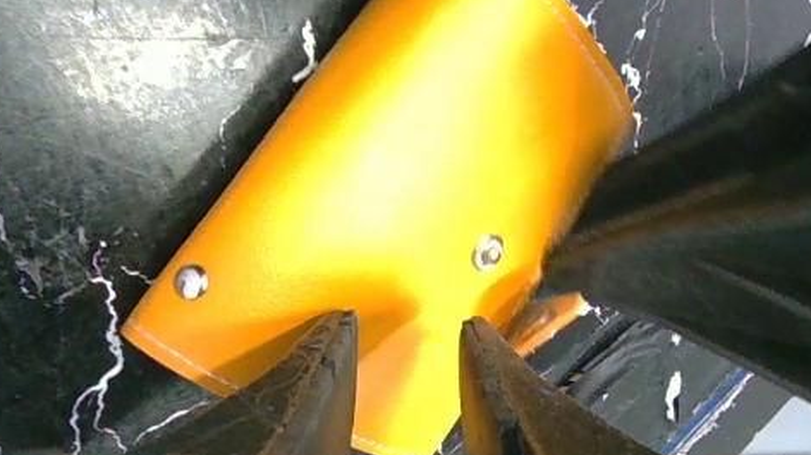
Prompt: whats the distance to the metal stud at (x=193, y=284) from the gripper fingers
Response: 42mm

